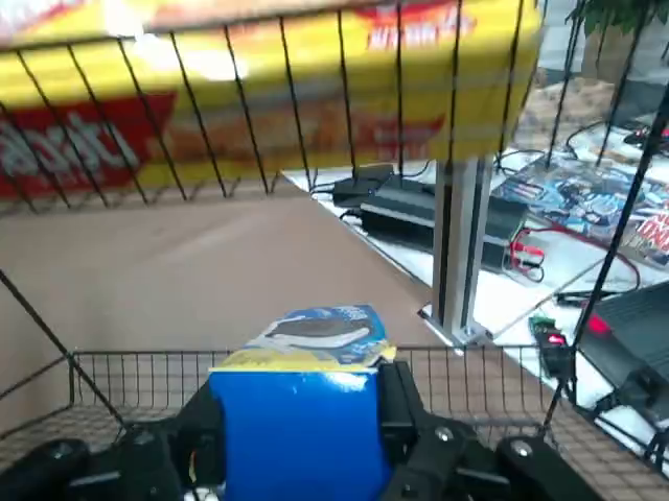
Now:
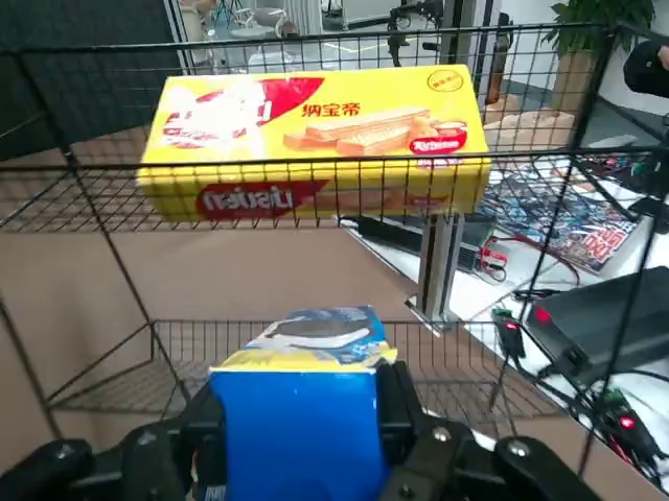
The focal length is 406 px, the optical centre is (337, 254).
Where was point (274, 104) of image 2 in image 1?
out of view
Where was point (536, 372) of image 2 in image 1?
[594, 402]
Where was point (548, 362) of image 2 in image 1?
[609, 389]
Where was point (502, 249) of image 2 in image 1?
[537, 243]
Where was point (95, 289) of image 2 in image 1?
[61, 306]
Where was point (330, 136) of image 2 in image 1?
[202, 14]
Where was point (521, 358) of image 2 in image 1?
[573, 385]
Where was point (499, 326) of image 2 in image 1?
[538, 339]
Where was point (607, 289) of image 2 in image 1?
out of view
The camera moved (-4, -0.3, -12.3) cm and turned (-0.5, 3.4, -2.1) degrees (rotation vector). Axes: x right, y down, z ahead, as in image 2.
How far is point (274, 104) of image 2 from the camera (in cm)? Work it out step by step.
Same point in image 1: out of view, so can't triangulate
Depth by eye: about 25.1 cm
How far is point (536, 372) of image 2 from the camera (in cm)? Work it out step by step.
Same point in image 1: (594, 402)
Lens distortion: small
Without the rotation = (594, 402) rotated by (0.5, -3.4, 2.1) degrees = (555, 402)
Parallax in y = 402 - 372 = 30 px
Pixels from centre = 402 - 254 = 148 px
Depth = (focal length * move down - pixels from centre * move ahead) / parallax = (406 * (-0.3) - 148 * (-12.3)) / 30 = (-121.8 - (-1820.4)) / 30 = 1698.6 / 30 = 56.6 cm
